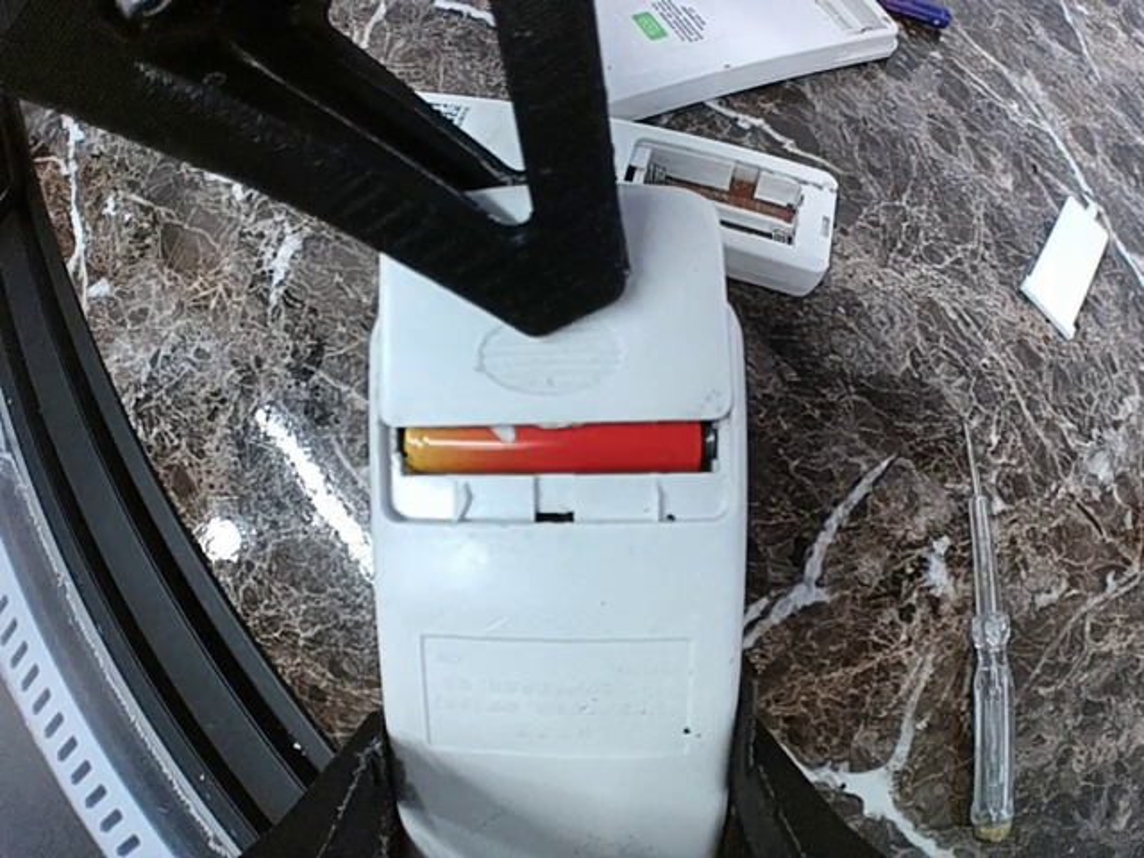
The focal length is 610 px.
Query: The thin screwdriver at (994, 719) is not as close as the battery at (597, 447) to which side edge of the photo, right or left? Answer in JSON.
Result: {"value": "left"}
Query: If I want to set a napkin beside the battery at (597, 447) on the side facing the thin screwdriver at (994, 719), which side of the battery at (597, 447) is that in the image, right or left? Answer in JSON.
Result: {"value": "right"}
